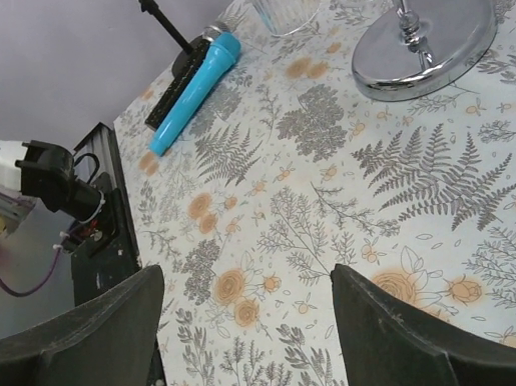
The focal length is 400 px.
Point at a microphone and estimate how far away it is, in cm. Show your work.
Location: (222, 55)
Edge pixels: (150, 147), (235, 38)
Size in pixels = √((235 - 150)² + (147 - 38)²) = 138 px
Physical size ≈ 22.8 cm
Distance = focal length × physical size / size in pixels = 400 × 22.8 / 138 = 66.1 cm
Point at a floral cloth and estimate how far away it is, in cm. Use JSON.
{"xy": [438, 192], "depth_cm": 33.3}
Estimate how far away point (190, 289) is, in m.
0.455
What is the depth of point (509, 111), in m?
0.330
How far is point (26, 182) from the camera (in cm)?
57.6
